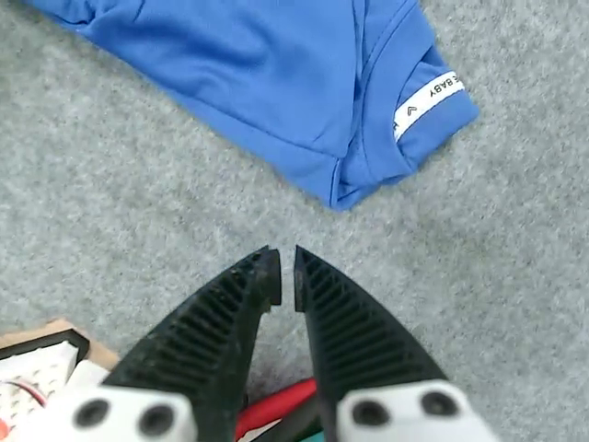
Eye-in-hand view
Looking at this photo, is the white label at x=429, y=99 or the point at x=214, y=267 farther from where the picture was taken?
The point at x=214, y=267
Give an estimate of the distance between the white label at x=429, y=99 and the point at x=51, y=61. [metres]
0.188 m
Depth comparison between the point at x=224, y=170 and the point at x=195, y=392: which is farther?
The point at x=224, y=170
